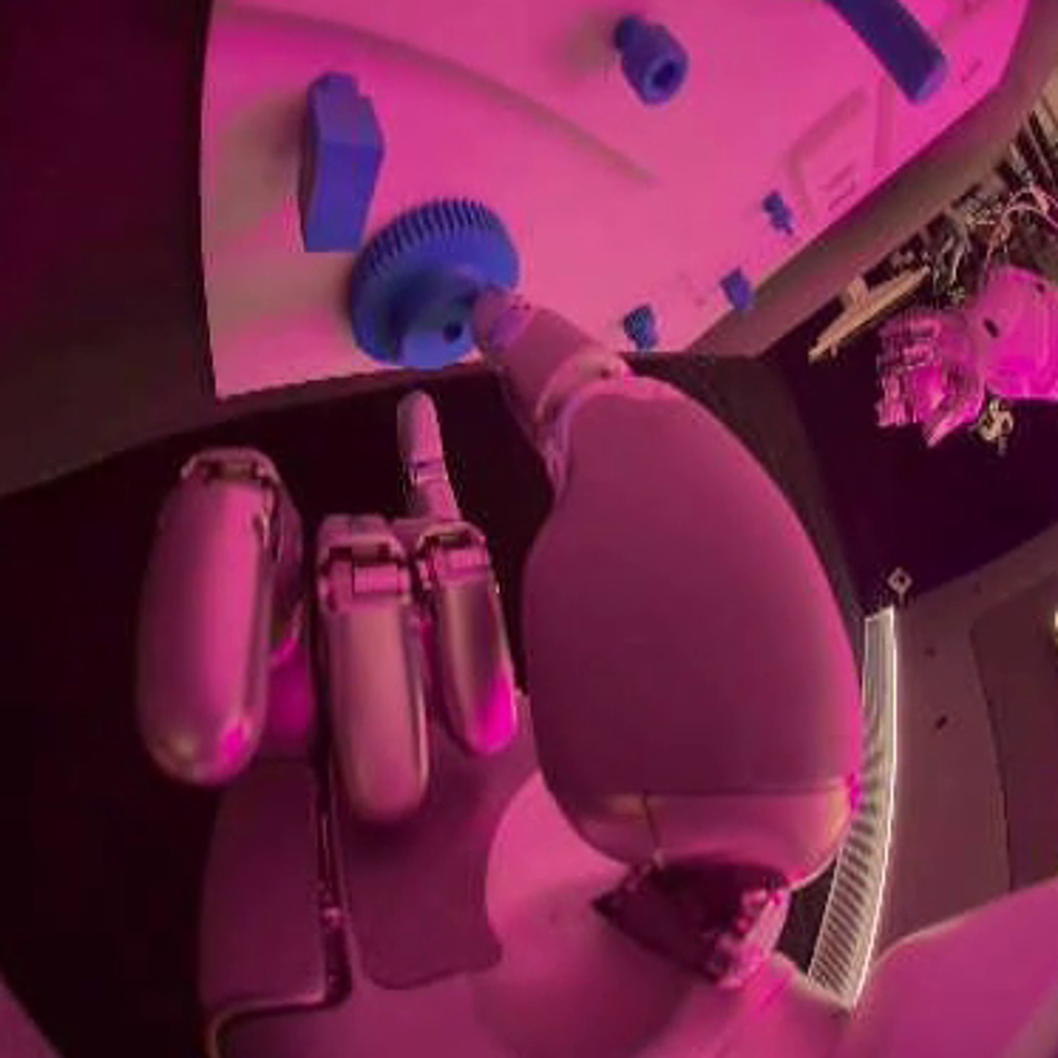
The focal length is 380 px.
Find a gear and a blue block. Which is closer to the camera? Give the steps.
Gear: at (435, 282), depth ~ 10.7 cm
Blue block: at (338, 151), depth ~ 5.3 cm
Compare the depths: 5.3 < 10.7
Closer to the camera: blue block
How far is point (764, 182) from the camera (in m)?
0.15
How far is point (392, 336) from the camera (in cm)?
11.6
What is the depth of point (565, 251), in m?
0.15
